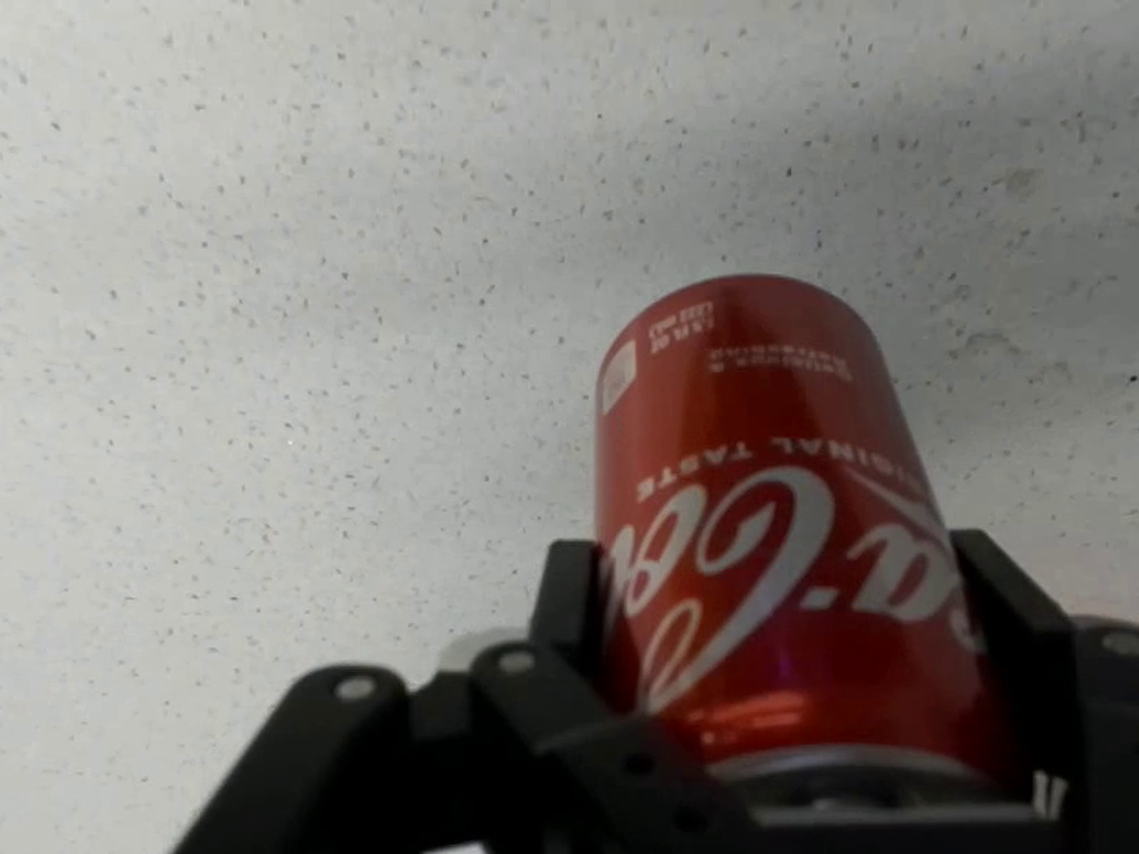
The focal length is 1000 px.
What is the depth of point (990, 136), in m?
0.344
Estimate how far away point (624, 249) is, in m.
0.365
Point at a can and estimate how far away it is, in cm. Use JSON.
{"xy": [787, 624], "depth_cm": 12.5}
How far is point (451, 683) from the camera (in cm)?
12.4
